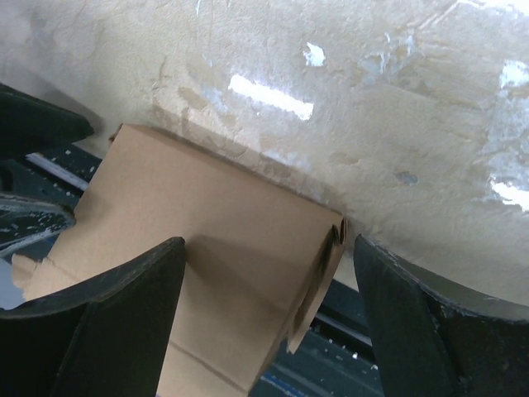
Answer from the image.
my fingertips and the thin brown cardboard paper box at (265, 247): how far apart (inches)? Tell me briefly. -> Approximately 0.1 in.
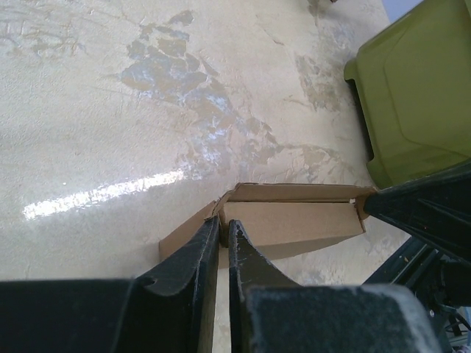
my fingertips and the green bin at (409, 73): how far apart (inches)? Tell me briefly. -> Approximately 13.0 in.
